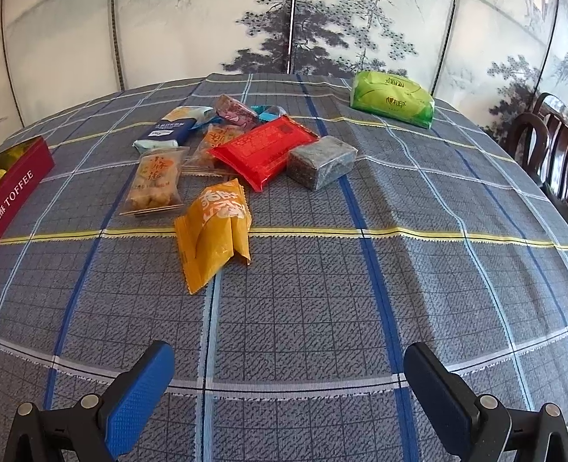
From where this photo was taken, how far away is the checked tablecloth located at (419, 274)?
17.2 cm.

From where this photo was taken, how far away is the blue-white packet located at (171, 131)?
28.2 cm.

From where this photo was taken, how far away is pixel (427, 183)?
26.2 cm.

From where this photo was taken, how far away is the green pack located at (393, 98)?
36.4 cm.

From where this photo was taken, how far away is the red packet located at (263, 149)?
24.2 cm.

